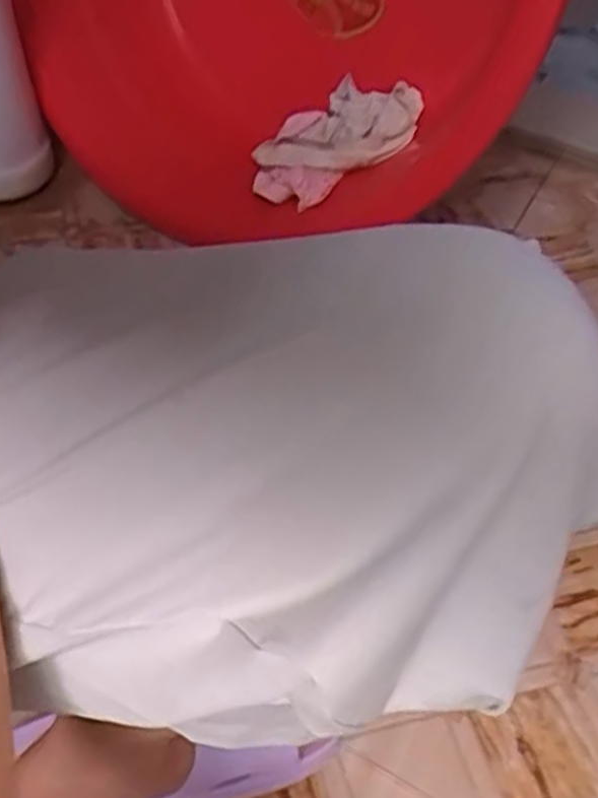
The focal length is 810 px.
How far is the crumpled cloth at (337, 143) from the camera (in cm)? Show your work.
Edge pixels: (253, 192), (415, 87)
Physical size ~ 22.4 cm
Apparent size = sqrt((415 - 253)**2 + (192 - 87)**2) = 193 px
Depth = focal length * physical size / apparent size = 810 * 22.4 / 193 = 94.0 cm
